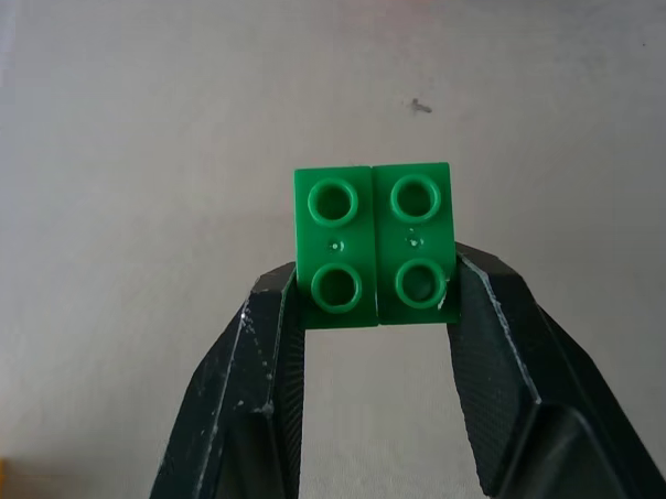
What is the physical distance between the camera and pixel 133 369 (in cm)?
13.5

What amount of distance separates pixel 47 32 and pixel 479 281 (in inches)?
7.66

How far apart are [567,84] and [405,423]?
135 mm

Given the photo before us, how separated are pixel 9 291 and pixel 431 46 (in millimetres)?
174

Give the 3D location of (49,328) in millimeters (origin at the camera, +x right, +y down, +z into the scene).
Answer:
(-92, 26, 139)

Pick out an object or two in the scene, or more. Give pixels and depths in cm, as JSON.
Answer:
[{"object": "green cube", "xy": [368, 247], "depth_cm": 8.8}]

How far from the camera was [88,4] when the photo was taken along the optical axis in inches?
6.97

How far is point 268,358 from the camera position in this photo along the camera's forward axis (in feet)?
0.21

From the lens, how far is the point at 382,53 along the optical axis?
6.58 inches

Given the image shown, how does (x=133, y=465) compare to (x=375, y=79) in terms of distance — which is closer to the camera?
(x=133, y=465)

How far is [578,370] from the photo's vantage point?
0.06m

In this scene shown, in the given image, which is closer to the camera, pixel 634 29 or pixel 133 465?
pixel 133 465

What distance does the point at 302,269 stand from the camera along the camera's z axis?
0.09 meters

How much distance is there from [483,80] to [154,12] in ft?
0.44

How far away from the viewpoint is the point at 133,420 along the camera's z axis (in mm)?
130

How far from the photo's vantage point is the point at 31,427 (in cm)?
13.0

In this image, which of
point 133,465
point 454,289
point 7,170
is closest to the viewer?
point 454,289

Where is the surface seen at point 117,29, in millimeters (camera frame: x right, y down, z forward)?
(-87, -89, 173)
